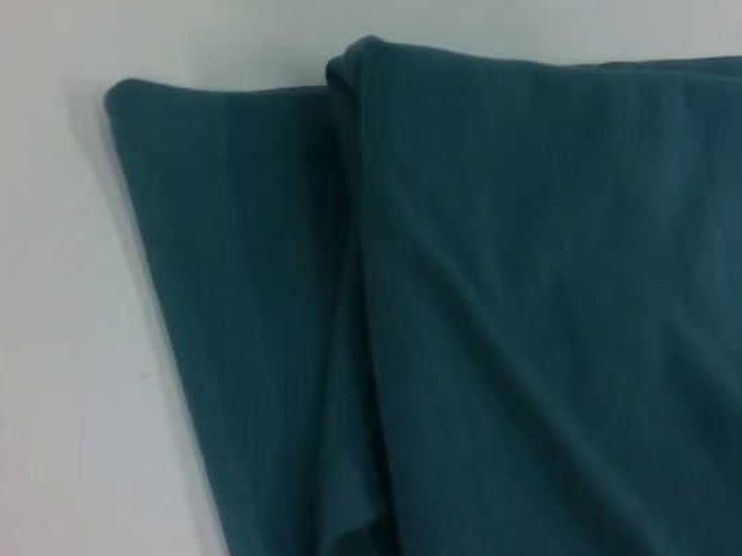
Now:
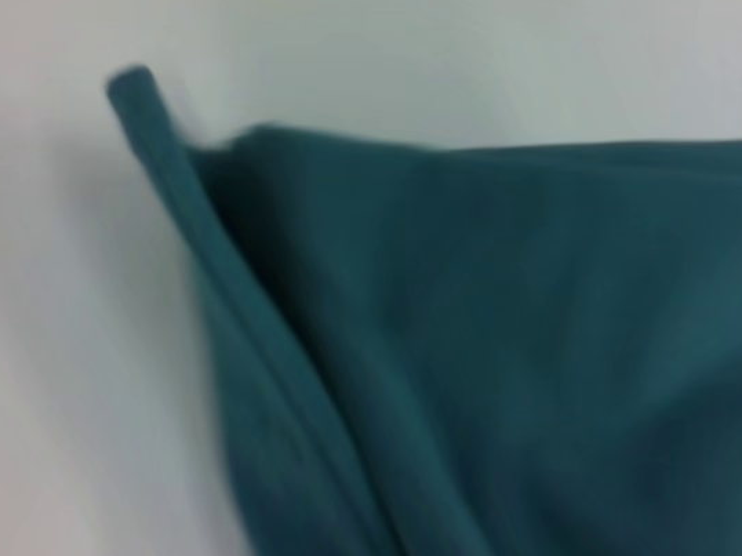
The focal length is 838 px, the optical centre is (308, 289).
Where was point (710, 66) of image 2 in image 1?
out of view
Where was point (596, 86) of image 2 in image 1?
[637, 17]
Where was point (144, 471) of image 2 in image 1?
[102, 448]
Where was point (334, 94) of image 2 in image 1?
[335, 27]
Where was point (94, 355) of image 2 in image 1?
[49, 318]
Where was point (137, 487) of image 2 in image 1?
[94, 467]
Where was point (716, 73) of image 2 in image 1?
out of view
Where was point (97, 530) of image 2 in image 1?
[46, 515]
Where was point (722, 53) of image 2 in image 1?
out of view
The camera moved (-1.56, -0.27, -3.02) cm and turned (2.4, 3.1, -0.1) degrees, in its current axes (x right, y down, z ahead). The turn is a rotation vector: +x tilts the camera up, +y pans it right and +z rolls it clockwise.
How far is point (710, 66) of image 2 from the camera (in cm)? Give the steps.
In image 1: out of view, so can't triangulate
Depth: about 40.7 cm
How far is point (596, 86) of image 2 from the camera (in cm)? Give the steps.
In image 1: (637, 17)
Lens distortion: small
Corrected for the turn = (637, 17) rotated by (-2.4, -3.1, 0.1) degrees = (582, 61)
Disparity in y = 61 - 86 = -25 px
Pixels from centre = 61 - 289 = -228 px
Depth = (focal length * move down - pixels from centre * move ahead) / disparity = (838 * (-0.27) - (-228) * (-3.02)) / (-25) = (-226.26 - 688.56) / (-25) = -914.82 / (-25) = 36.6 cm
